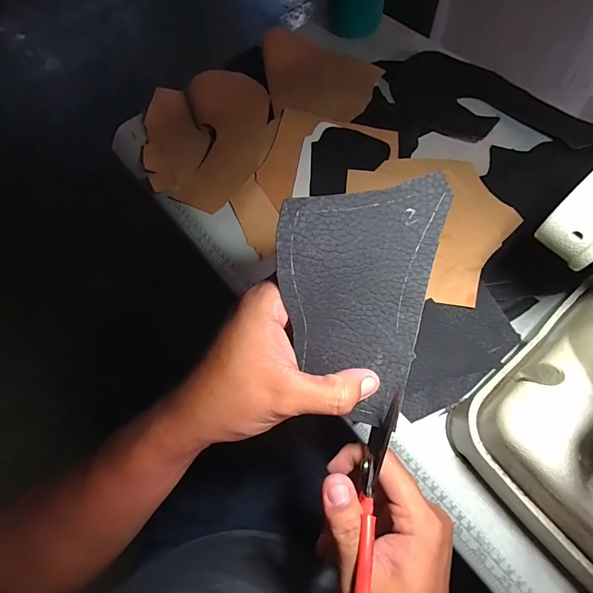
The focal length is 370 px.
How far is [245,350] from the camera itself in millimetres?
220

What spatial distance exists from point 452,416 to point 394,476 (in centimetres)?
11.9

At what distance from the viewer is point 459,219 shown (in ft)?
1.384

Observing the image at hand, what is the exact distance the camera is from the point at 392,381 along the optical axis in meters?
0.244

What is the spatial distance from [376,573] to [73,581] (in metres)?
0.234

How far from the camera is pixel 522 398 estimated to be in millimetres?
260

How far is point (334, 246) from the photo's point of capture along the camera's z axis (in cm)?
22.8

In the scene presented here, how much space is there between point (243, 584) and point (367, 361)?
0.237 m

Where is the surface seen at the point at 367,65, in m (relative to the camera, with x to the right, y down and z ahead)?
(0.107, -0.345, 0.550)

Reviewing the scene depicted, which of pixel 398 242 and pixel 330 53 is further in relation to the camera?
pixel 330 53

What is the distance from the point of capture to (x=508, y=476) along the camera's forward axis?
27.8 centimetres

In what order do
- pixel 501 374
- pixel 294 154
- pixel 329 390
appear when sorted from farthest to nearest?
1. pixel 294 154
2. pixel 501 374
3. pixel 329 390

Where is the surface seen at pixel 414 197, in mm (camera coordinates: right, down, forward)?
(75, -63, 232)

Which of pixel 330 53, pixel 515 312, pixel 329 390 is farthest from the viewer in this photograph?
pixel 330 53

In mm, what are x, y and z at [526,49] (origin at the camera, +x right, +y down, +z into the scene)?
(641, -689, 1026)

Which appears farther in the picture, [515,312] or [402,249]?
[515,312]

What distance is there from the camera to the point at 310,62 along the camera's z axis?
0.526 m

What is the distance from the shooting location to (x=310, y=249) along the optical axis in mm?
225

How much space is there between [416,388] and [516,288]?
0.498 feet

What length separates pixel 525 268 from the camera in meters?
0.391

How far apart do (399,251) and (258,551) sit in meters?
0.339

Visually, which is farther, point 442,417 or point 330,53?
point 330,53

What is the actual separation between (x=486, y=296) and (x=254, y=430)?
0.931ft
